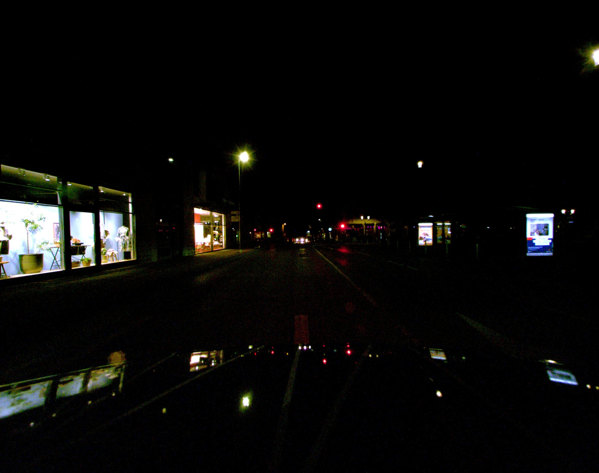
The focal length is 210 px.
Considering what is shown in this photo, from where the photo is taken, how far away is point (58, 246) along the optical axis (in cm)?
751

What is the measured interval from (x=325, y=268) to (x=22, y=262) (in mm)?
10526

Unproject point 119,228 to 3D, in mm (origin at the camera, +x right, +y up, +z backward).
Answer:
(-8891, 529, -10319)

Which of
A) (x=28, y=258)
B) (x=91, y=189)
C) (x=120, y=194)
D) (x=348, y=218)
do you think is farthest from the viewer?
(x=348, y=218)

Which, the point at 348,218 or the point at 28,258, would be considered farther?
the point at 348,218

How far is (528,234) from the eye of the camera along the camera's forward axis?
30.5 ft

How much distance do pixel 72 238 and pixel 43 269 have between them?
1446mm

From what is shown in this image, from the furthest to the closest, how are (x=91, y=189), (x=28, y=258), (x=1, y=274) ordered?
(x=91, y=189) → (x=28, y=258) → (x=1, y=274)

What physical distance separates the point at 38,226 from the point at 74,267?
1.71m

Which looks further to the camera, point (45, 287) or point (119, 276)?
point (119, 276)

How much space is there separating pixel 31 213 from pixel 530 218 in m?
19.3

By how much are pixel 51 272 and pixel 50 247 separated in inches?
35.9

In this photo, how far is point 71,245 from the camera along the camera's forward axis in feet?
25.9

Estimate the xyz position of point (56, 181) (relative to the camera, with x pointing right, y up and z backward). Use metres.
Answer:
(-8.25, 1.94, -7.12)

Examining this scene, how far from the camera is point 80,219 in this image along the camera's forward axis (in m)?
8.60

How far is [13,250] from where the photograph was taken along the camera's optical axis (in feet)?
21.8

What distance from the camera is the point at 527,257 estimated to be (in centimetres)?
935

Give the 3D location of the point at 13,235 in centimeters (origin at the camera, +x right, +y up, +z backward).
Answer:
(-908, 9, -664)

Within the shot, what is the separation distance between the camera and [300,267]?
34.4 ft

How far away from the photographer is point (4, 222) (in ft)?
21.1

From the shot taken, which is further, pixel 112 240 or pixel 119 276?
pixel 112 240

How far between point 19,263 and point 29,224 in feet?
4.12

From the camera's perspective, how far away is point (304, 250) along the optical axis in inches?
871
